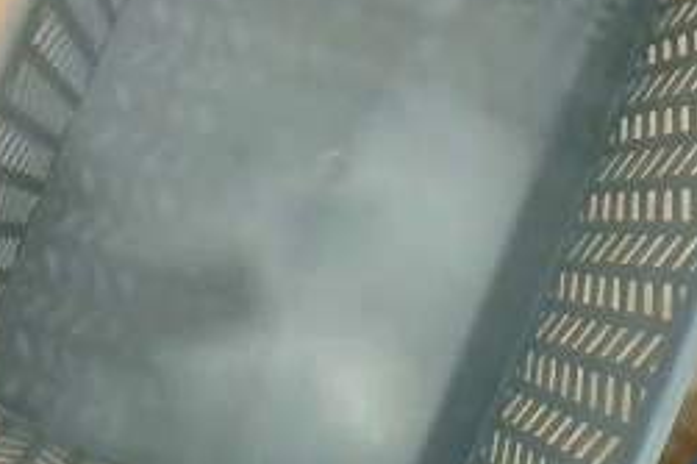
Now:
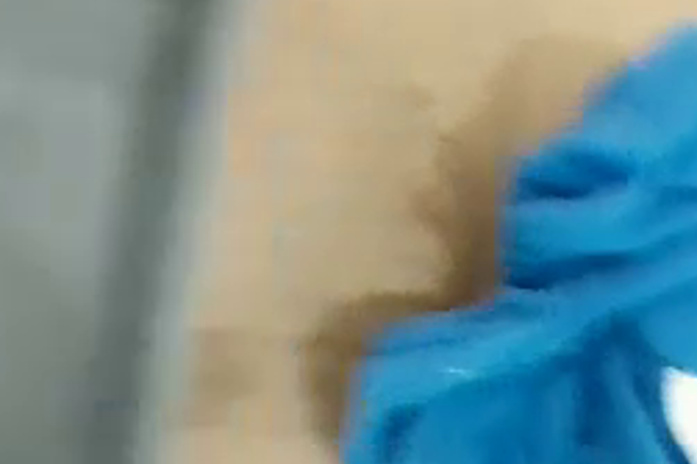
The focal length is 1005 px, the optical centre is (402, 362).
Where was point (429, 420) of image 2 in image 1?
out of view
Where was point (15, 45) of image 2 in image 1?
[446, 66]
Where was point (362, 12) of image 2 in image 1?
out of view
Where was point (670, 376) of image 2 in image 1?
out of view
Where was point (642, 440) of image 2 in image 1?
out of view
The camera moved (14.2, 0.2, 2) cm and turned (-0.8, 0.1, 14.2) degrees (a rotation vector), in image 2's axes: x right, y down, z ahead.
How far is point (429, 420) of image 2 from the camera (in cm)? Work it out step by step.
Same point in image 1: out of view, so can't triangulate
Depth ~ 40.4 cm
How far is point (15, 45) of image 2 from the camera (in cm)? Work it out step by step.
Same point in image 1: (446, 66)
Lens distortion: too large to triangulate
Depth ~ 37.0 cm
